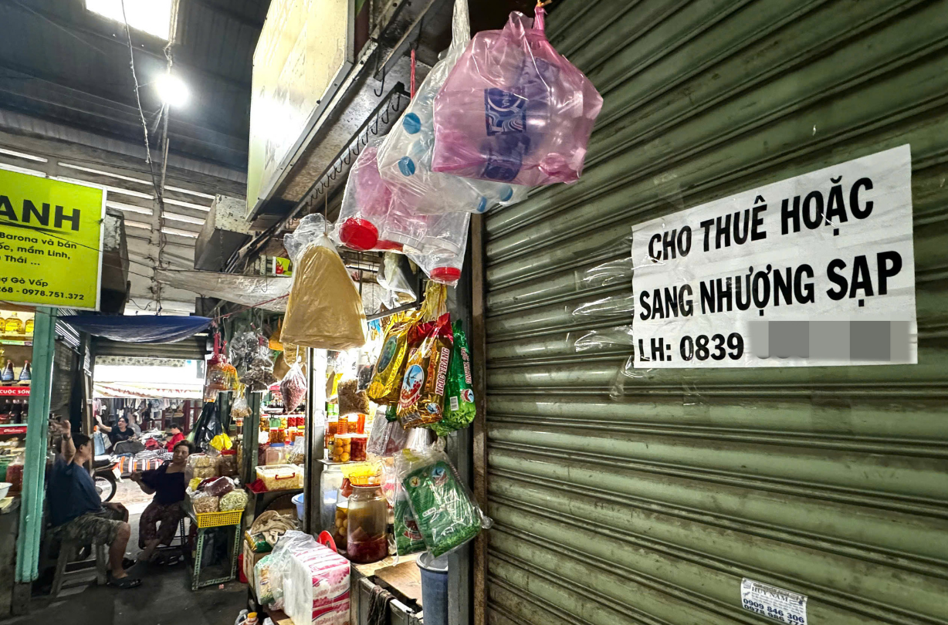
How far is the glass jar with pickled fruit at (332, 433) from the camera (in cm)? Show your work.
Opposite edges: (335, 419), (329, 449)
Real span ≈ 32.6 cm
Apparent span = √((335 − 329)² + (449 − 419)²) = 31 px
Focal length ≈ 470 px
Distance = focal length × real span ÷ apparent span = 470 × 32.6 ÷ 31 = 494.3 cm
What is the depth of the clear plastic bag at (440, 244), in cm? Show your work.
Opposite edges: (448, 213), (448, 285)
Real span ≈ 29.9 cm
Apparent span = 285 − 213 = 72 px
Distance = focal length × real span ÷ apparent span = 470 × 29.9 ÷ 72 = 195.2 cm
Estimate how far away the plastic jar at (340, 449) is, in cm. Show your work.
Opposite edges: (342, 434), (341, 462)
Real span ≈ 28.3 cm
Apparent span = √((342 − 341)² + (462 − 434)²) = 28 px
Distance = focal length × real span ÷ apparent span = 470 × 28.3 ÷ 28 = 475.0 cm
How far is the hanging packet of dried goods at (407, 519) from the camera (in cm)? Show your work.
Opposite edges: (401, 486), (415, 553)
Real span ≈ 31.0 cm
Apparent span = √((415 − 401)² + (553 − 486)²) = 68 px
Distance = focal length × real span ÷ apparent span = 470 × 31.0 ÷ 68 = 214.3 cm
